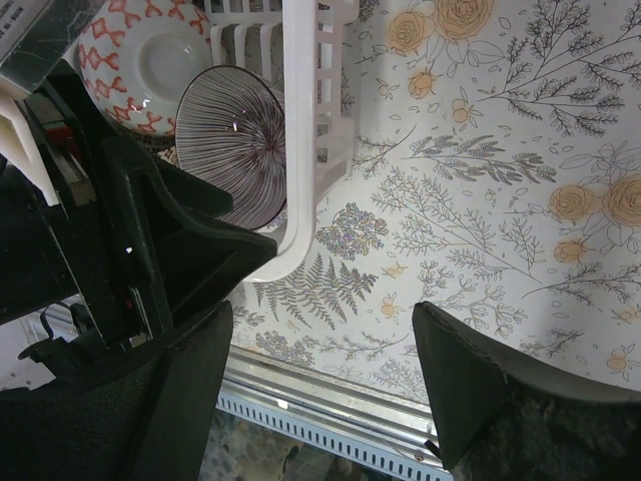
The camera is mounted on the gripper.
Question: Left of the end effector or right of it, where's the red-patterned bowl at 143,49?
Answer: Should be left.

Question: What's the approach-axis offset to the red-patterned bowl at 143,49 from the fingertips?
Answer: About 20 centimeters.

